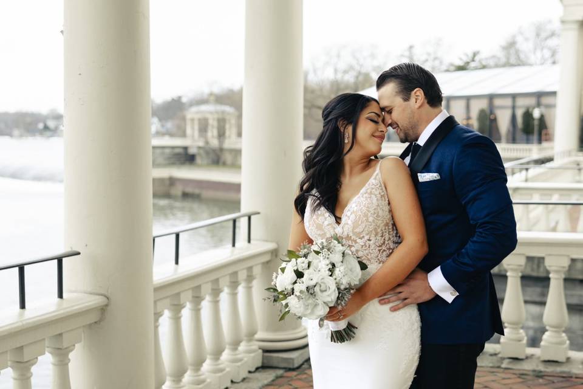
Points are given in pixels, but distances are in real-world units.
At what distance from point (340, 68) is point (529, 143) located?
67.3ft

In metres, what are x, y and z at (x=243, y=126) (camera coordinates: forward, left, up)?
(5.23, 0.37, 0.53)

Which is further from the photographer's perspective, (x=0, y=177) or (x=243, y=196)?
(x=0, y=177)

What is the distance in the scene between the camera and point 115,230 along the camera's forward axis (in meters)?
3.28

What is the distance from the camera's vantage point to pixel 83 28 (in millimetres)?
3146

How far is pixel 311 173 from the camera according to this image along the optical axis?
2.75m

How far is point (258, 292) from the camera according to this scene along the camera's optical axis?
5.24m

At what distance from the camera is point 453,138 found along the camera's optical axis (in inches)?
101

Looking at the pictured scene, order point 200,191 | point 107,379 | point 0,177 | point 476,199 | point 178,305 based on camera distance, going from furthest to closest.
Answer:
point 200,191 → point 0,177 → point 178,305 → point 107,379 → point 476,199

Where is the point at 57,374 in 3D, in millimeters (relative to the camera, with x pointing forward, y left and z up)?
(3199, 1110, -853)

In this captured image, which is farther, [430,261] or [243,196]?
[243,196]

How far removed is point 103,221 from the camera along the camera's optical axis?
3.26 meters

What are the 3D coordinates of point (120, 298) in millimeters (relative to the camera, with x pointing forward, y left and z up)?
(3342, 849, -514)

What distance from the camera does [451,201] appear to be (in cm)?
256

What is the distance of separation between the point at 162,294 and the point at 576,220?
965 centimetres

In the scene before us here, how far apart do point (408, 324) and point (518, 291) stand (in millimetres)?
2774

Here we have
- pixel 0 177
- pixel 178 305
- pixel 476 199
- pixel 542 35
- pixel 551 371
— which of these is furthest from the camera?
pixel 542 35

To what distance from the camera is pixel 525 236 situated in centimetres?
502

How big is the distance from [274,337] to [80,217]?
235cm

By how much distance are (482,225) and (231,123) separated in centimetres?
5482

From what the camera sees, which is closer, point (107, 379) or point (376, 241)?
point (376, 241)

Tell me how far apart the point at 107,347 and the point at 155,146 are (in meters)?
50.1

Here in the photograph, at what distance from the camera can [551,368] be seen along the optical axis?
195 inches
